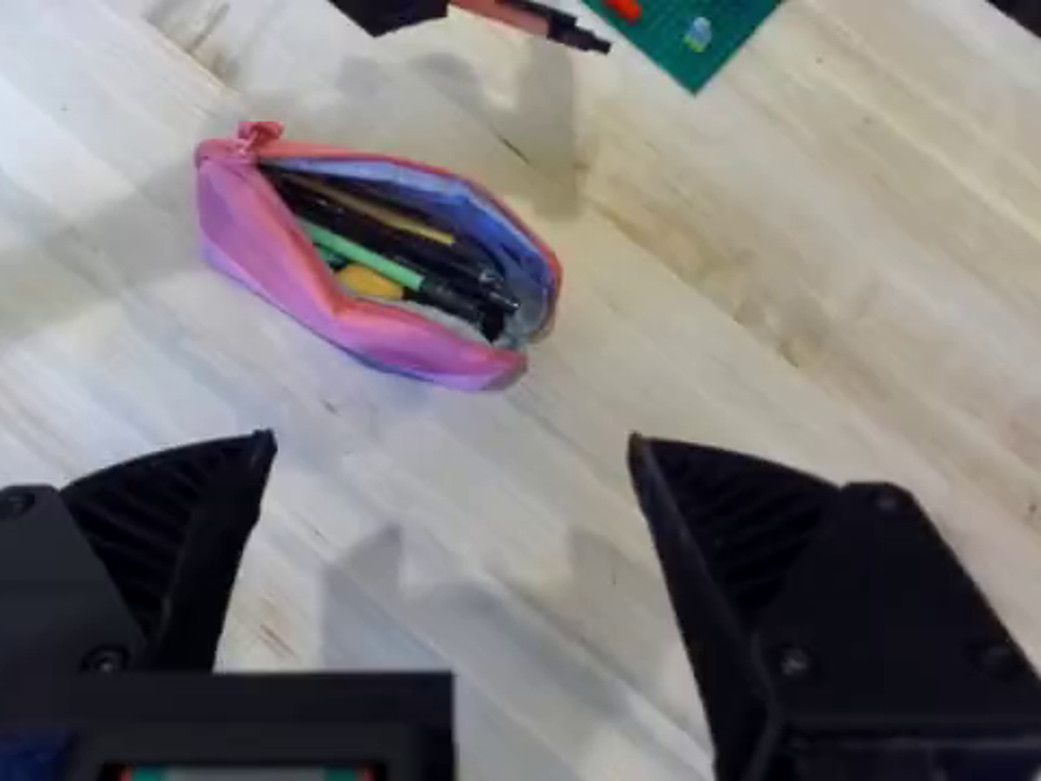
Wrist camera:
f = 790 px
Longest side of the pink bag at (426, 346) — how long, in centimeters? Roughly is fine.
22 centimeters
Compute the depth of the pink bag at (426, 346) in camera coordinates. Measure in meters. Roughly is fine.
0.42 meters
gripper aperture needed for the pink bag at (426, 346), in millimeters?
105 millimeters
